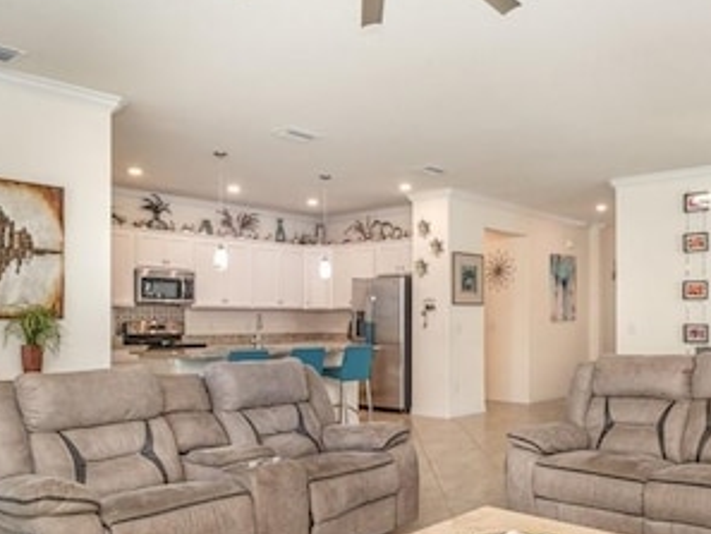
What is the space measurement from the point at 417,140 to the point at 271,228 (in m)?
4.03

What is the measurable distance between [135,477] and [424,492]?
2.04 meters

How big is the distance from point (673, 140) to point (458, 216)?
278 cm

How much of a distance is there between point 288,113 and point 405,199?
11.4ft

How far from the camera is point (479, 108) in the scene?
189 inches

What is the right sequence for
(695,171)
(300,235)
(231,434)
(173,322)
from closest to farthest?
(231,434) < (695,171) < (173,322) < (300,235)

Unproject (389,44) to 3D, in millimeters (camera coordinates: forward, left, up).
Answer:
(3782, -213, 1199)

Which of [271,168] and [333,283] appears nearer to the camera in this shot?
[271,168]

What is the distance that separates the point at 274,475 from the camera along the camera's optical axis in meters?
2.97

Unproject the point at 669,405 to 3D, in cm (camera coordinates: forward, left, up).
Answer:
(348, -176, -78)

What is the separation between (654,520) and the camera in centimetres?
292

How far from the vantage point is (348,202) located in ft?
28.3

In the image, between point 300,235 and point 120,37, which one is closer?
point 120,37

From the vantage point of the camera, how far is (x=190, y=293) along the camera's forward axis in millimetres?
7926

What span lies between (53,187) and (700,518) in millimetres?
4278

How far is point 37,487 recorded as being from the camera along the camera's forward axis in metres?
2.53

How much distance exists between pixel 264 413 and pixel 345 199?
5057mm

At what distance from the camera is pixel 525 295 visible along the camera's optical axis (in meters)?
8.97

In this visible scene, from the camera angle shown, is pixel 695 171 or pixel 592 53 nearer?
pixel 592 53

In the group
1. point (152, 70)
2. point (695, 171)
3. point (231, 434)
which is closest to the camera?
point (231, 434)

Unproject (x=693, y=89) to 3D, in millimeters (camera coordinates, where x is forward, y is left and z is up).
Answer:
(4227, -2221, 1151)

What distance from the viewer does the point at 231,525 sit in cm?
280

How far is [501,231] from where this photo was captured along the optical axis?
8.55m
